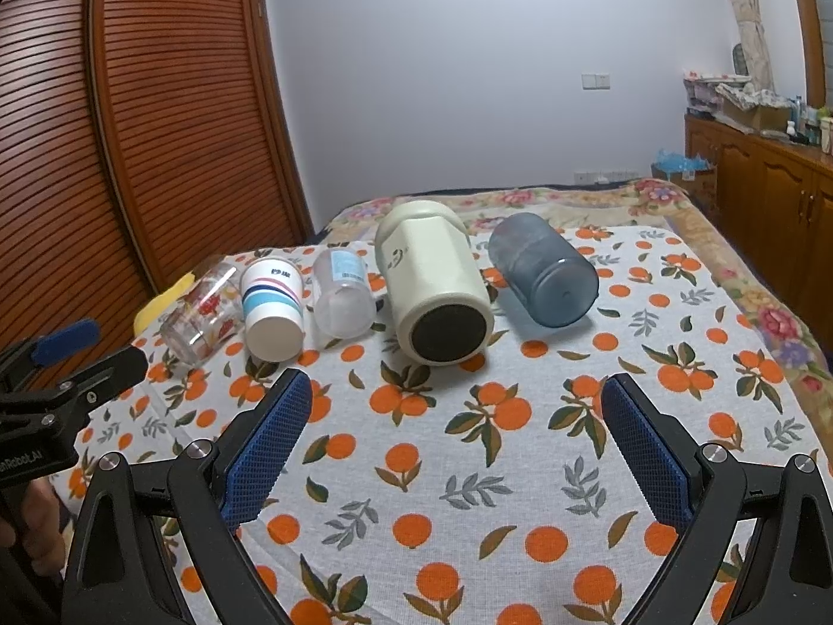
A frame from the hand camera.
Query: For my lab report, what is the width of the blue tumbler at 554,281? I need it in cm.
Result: 5.9
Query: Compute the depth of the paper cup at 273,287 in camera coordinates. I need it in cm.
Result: 29.5
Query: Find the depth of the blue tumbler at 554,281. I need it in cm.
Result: 26.3
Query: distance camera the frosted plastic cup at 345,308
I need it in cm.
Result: 29.7
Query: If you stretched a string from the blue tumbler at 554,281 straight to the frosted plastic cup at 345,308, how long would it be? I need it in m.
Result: 0.169
